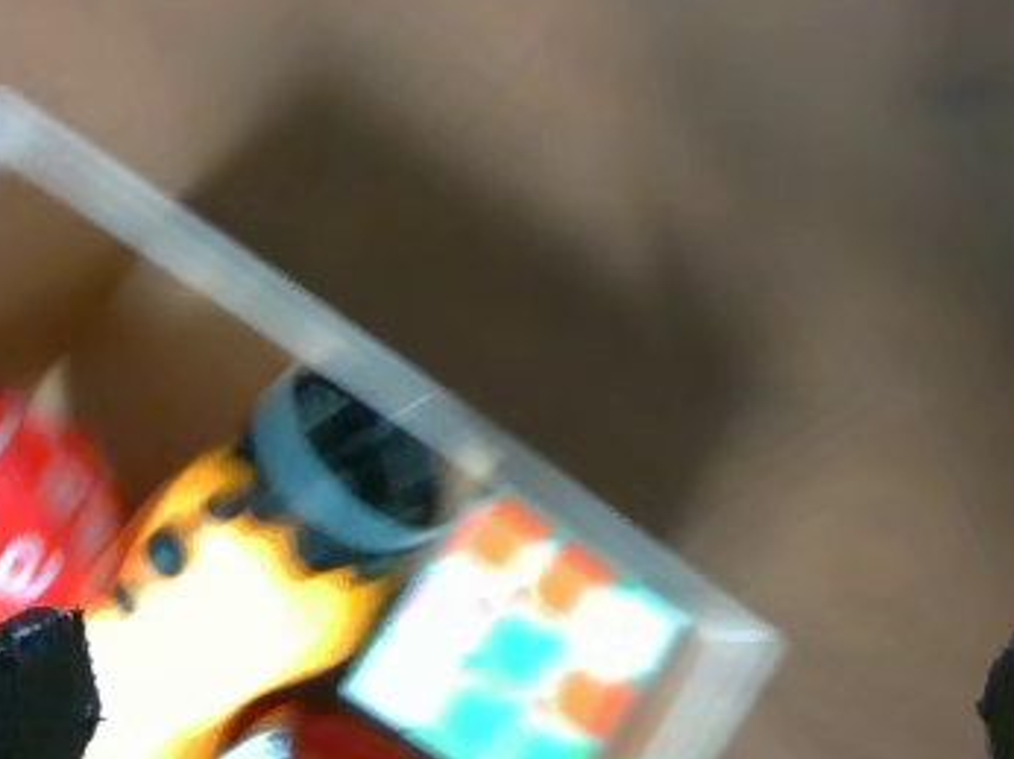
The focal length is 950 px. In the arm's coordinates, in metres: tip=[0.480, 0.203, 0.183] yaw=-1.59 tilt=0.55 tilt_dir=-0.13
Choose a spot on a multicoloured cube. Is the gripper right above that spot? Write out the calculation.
Multicoloured cube: at (511, 663)
Going straight down, the gripper lands at: (496, 560)
Offset right in the image ≈ 0.003 m
Offset up in the image ≈ -0.024 m
Image right, in the arm's axes = (cos(yaw), sin(yaw)) = (cos(-1.59), sin(-1.59)) = (-0.019, -1.000)
Image up, in the arm's axes = (-sin(yaw), cos(yaw)) = (1.000, -0.019)
Move = offset right * image right + offset up * image up = 0.003 * (-0.019, -1.000) + (-0.024) * (1.000, -0.019) = (-0.024, -0.003) m
Target = tip + move = (0.480, 0.203) + (-0.024, -0.003) = (0.456, 0.200) m
Length of the move = sqrt((-0.024)^2 + (-0.003)^2) = 0.024 m
Lined up (within 0.02 m)? 0.024 >= 0.02, so no
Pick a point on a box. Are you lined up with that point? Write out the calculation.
Box: at (42, 274)
Going straight down, the gripper lands at: (496, 560)
Offset right in the image ≈ -0.114 m
Offset up in the image ≈ 0.070 m
Image right, in the arm's axes = (cos(yaw), sin(yaw)) = (cos(-1.59), sin(-1.59)) = (-0.019, -1.000)
Image up, in the arm's axes = (-sin(yaw), cos(yaw)) = (1.000, -0.019)
Move = offset right * image right + offset up * image up = -0.114 * (-0.019, -1.000) + 0.070 * (1.000, -0.019) = (0.072, 0.113) m
Target = tip + move = (0.480, 0.203) + (0.072, 0.113) = (0.552, 0.316) m
Length of the move = sqrt(0.072^2 + 0.113^2) = 0.134 m
Lined up (within 0.02 m)? 0.134 >= 0.02, so no
